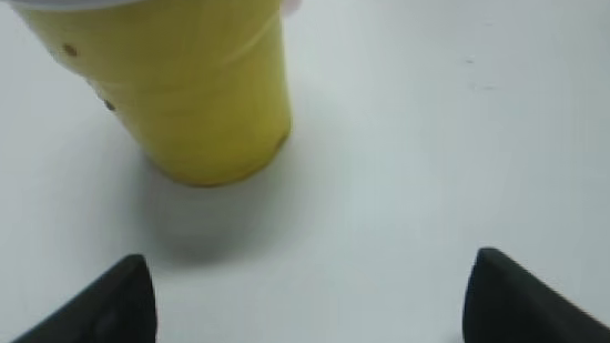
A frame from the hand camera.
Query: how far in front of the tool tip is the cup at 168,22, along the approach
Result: 0.011 m
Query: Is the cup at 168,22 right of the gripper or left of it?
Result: Left
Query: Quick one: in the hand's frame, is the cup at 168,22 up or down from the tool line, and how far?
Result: 0.058 m up
